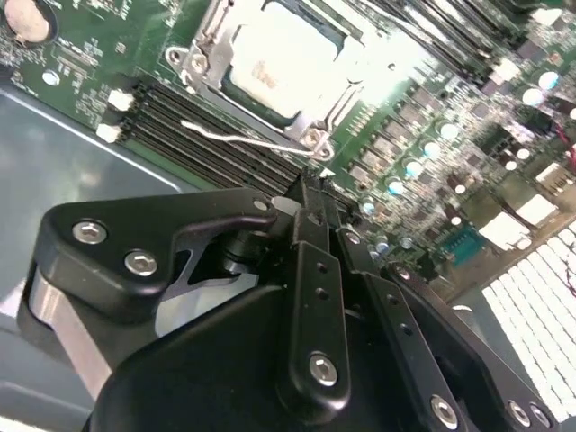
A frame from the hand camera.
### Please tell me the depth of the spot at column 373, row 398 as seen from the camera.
2.7 inches

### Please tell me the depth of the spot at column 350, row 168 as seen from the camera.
8.0 inches

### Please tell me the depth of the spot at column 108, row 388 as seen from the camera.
2.1 inches

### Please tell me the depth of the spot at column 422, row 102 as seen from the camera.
7.1 inches

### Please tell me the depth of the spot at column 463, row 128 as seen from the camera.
7.6 inches

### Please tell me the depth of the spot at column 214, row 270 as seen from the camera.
4.2 inches

